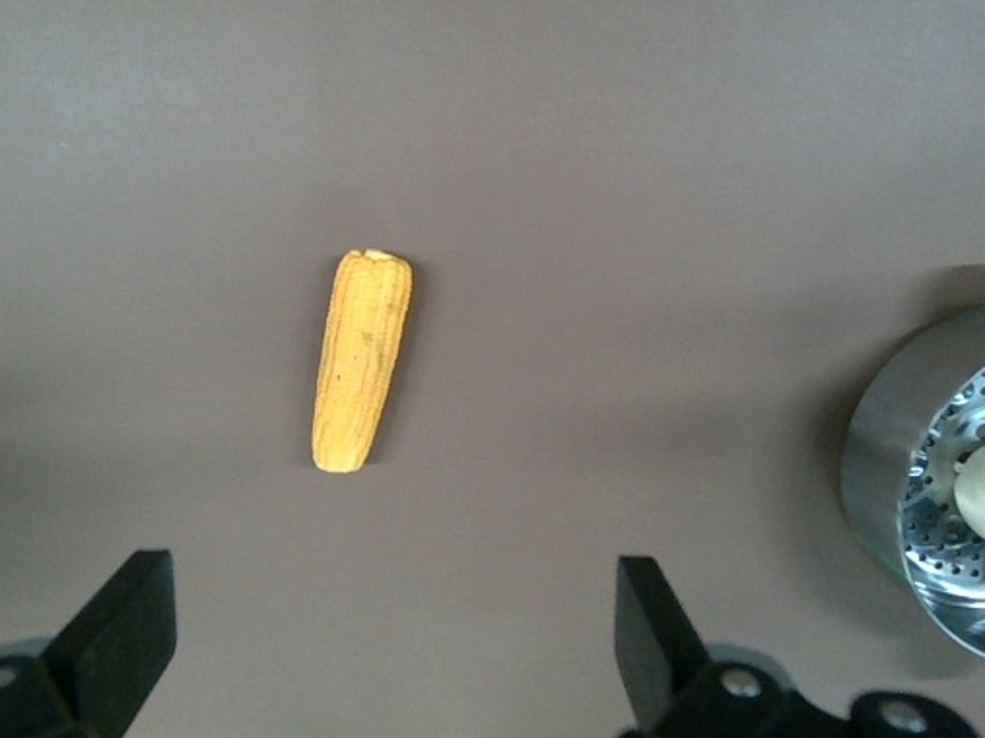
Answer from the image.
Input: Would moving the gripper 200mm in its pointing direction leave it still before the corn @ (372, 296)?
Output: yes
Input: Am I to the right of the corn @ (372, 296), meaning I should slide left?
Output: yes
